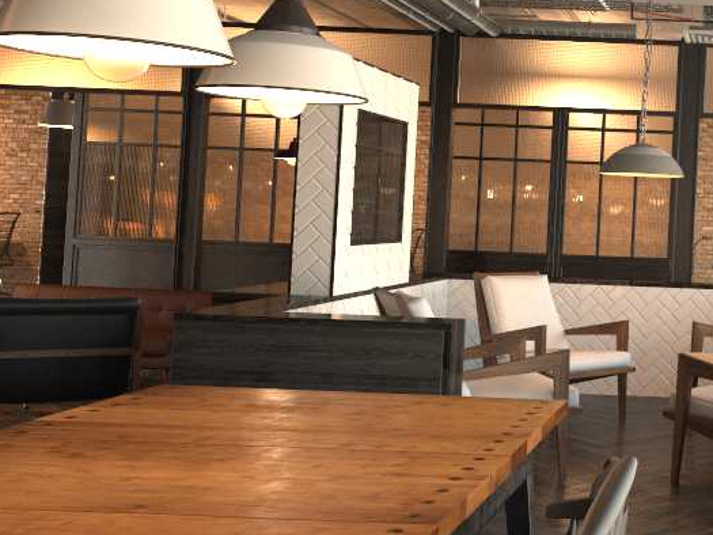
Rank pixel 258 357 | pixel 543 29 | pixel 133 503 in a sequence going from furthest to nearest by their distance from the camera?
pixel 543 29, pixel 258 357, pixel 133 503

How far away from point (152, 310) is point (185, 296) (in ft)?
0.81

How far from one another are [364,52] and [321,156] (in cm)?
331

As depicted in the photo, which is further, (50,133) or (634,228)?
(50,133)

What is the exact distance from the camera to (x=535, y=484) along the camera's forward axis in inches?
221

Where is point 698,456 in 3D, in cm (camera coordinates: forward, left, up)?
(607, -180, -107)

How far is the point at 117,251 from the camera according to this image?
11.4 meters

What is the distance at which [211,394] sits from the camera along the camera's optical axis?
3.43 m

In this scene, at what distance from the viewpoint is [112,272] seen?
11427mm

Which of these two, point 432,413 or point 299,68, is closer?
point 299,68

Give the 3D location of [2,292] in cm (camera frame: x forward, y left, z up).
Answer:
(1529, 379, -24)

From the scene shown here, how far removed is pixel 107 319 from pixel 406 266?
1.78 metres

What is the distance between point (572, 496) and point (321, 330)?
4.50 ft

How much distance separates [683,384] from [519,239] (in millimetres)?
4846

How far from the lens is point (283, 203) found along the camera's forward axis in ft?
35.8

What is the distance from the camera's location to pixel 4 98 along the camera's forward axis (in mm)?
15994

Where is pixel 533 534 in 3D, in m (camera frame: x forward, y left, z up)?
(3.01, -0.45, -0.69)

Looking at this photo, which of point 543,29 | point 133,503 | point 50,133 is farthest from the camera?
point 50,133

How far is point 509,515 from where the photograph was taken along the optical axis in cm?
300

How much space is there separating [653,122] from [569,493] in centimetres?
521

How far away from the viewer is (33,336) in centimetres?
664

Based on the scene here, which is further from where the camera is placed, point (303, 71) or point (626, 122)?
point (626, 122)

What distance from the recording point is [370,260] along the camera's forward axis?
6952 millimetres
